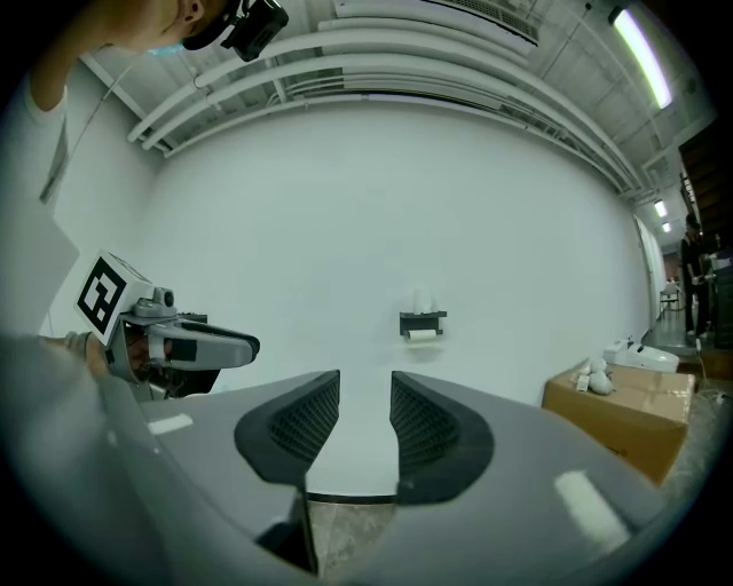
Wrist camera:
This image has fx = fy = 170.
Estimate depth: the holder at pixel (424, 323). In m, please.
0.668 m
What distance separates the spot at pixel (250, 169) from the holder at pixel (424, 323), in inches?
49.7 in
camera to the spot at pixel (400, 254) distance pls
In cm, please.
71.6 cm
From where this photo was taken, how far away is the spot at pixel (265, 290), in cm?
70.3 cm
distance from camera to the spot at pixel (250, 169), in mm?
801 mm
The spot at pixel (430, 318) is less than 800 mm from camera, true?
yes
